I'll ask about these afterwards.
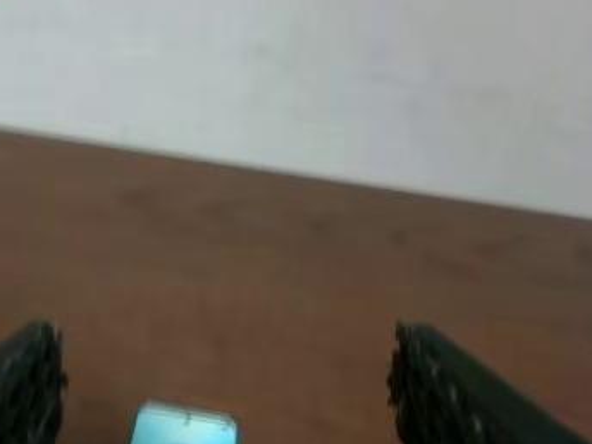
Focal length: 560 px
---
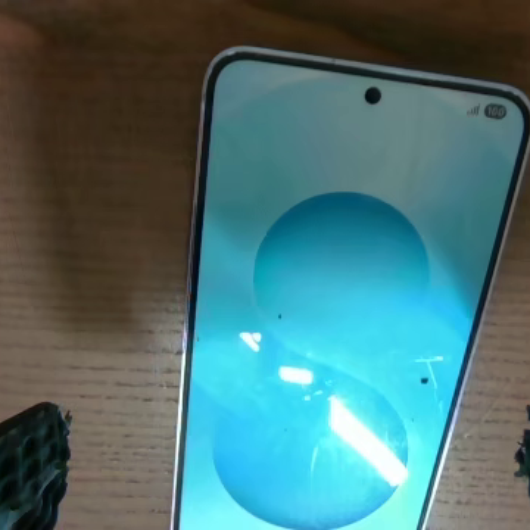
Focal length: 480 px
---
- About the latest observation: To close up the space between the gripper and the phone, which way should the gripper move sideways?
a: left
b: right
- b
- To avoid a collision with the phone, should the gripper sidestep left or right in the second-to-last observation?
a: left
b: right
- b
